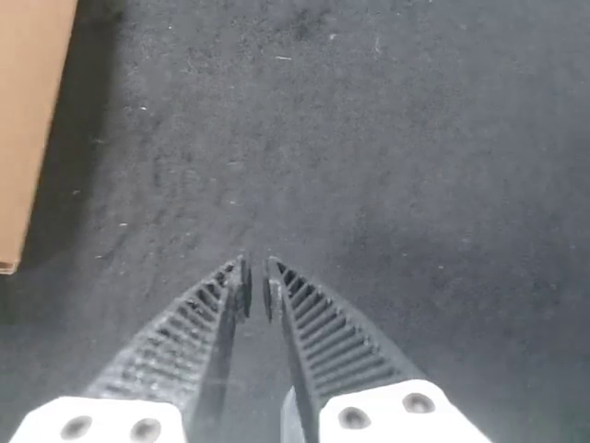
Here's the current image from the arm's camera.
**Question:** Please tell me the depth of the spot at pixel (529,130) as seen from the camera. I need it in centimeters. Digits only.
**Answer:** 17.9

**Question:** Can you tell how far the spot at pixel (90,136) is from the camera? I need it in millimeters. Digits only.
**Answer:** 196

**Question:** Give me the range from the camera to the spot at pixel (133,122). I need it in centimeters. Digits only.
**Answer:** 19.5

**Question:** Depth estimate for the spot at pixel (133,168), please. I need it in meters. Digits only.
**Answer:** 0.191

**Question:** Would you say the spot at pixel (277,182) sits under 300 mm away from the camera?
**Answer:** Yes

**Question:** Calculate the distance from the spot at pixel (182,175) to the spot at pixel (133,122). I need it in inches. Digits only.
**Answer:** 1.4

